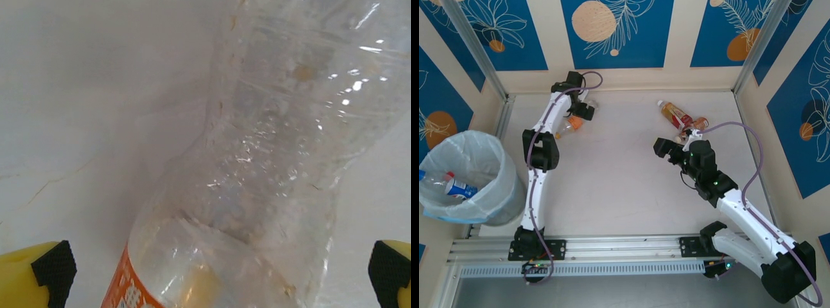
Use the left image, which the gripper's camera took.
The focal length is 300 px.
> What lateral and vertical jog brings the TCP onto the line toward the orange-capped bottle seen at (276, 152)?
2.6 centimeters to the right and 0.8 centimeters up
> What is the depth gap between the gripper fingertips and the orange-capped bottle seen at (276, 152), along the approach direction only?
About 5.4 centimeters
